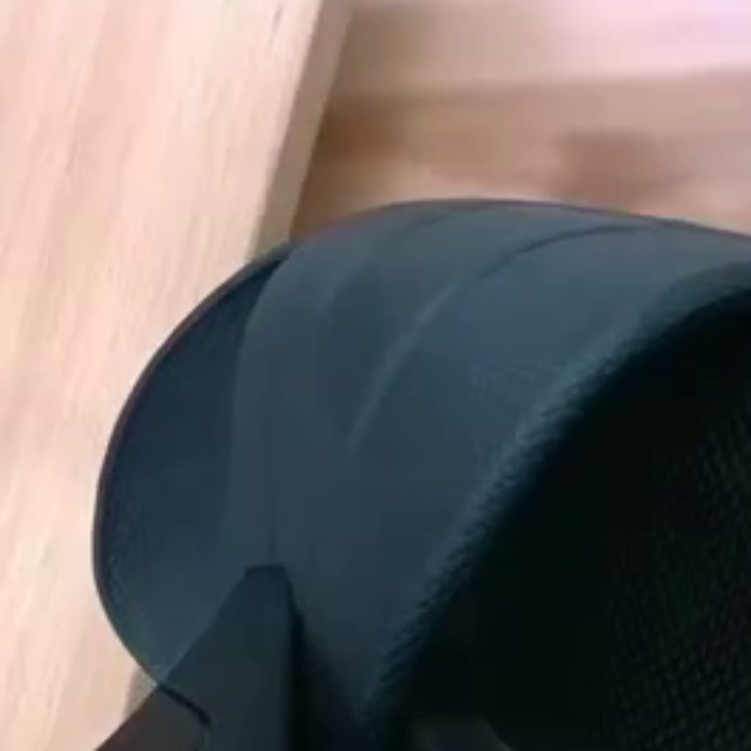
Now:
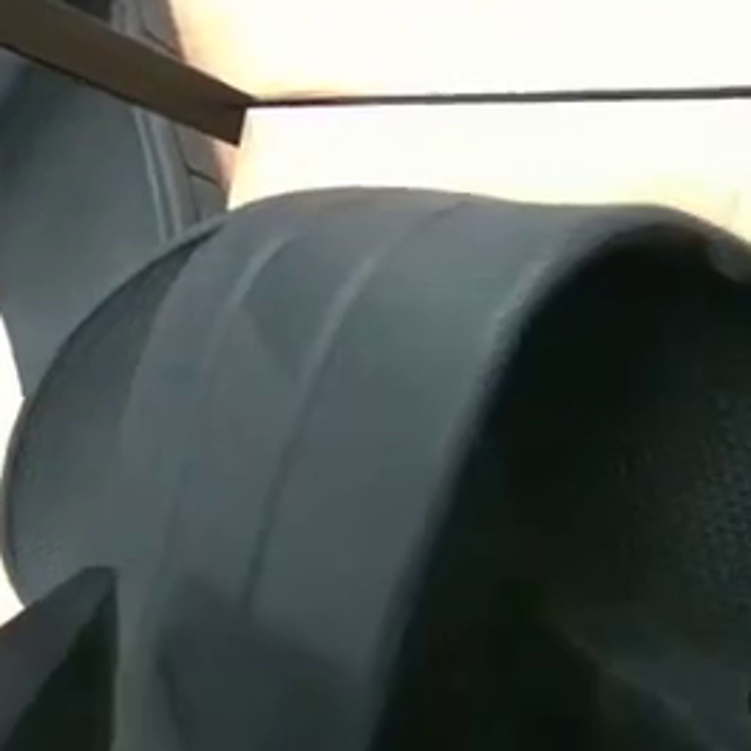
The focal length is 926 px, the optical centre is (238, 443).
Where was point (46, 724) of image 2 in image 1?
on the gripper
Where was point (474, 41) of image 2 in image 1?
out of view
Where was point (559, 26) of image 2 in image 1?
out of view
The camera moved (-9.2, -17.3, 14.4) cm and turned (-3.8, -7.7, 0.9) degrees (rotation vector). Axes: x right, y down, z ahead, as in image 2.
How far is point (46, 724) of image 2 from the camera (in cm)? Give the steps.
In image 1: it moves with the camera, so can't triangulate
Depth by eye ~ 7.4 cm
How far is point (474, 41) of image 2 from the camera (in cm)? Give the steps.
In image 1: out of view, so can't triangulate
Depth by eye ~ 20.0 cm
